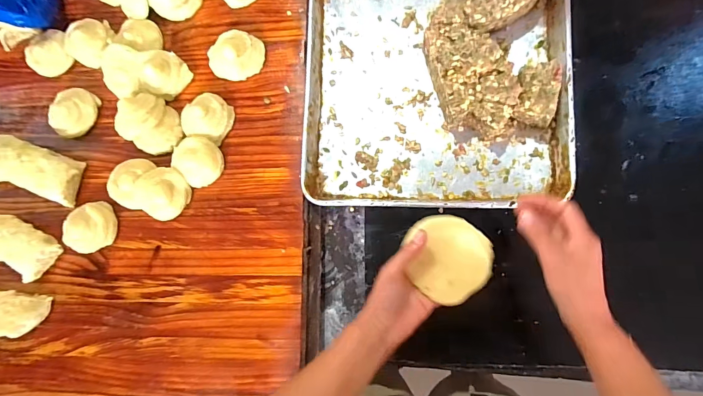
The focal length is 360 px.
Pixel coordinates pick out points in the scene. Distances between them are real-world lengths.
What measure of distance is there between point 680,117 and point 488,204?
0.330 m

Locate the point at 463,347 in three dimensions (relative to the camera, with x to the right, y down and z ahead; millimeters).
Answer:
(178, 237, 574)

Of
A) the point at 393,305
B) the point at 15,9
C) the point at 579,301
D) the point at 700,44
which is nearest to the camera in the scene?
the point at 579,301

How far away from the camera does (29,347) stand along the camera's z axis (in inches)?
24.62

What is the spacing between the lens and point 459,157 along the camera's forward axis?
0.577 meters

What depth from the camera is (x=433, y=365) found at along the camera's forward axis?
0.575 metres

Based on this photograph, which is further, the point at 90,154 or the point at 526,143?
the point at 90,154

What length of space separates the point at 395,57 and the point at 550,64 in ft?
0.794

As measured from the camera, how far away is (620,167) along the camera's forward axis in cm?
54.3

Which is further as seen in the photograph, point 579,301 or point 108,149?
point 108,149

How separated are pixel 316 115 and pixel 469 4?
0.952 feet

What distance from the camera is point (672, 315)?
0.509m

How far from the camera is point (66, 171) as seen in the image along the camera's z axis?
1.990 feet

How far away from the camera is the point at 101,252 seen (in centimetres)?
62.5

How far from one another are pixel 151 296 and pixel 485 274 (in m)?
0.510

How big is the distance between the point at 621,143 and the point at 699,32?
0.757ft

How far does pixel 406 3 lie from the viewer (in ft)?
2.034

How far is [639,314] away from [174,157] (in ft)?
2.453

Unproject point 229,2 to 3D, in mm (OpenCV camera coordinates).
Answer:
(-207, -333, 626)

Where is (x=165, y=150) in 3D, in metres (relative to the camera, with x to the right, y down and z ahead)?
(-0.306, -0.079, 0.618)

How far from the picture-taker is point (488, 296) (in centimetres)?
58.2

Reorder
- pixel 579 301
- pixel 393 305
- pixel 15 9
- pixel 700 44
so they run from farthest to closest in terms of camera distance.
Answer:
1. pixel 15 9
2. pixel 700 44
3. pixel 393 305
4. pixel 579 301

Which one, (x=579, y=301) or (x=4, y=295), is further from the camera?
(x=4, y=295)
